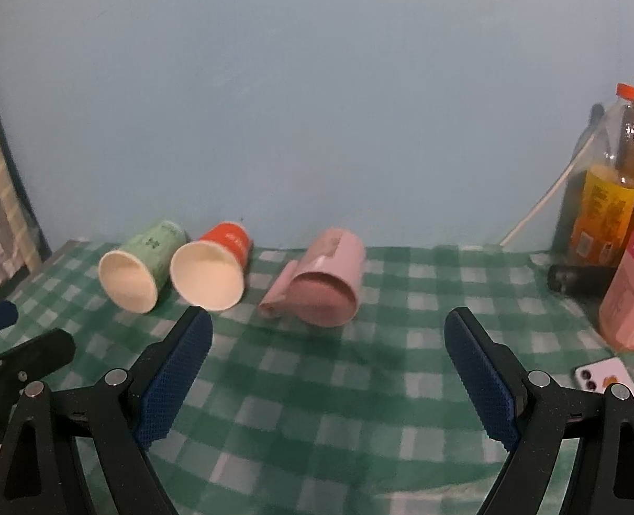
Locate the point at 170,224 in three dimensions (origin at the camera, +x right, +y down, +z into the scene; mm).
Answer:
(-212, -44, 433)

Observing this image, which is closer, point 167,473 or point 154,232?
point 167,473

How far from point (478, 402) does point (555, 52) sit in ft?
1.382

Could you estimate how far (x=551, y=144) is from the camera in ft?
1.069

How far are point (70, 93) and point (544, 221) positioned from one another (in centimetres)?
78.2

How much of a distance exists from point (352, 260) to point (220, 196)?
22.4 cm

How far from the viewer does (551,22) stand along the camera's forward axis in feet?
0.769

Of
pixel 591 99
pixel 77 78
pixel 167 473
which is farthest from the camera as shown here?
pixel 77 78

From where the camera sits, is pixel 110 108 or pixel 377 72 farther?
pixel 110 108

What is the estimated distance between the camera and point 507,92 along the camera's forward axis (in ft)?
0.997

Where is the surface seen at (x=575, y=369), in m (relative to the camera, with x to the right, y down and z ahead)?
(0.259, 0.123, 0.236)

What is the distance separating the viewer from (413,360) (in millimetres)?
290

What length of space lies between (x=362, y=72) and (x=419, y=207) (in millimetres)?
189

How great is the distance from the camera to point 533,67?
277 mm

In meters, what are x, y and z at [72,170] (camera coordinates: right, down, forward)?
(-0.451, -0.145, 0.451)

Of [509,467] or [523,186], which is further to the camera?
[523,186]

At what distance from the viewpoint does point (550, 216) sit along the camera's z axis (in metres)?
0.381

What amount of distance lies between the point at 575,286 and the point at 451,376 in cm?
21.8

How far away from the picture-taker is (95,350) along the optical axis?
302mm

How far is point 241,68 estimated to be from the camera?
13.25 inches

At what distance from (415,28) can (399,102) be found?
9.4 cm

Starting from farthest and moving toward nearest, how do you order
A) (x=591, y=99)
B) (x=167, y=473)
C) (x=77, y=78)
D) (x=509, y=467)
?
(x=77, y=78)
(x=591, y=99)
(x=167, y=473)
(x=509, y=467)

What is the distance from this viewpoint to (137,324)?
344 mm
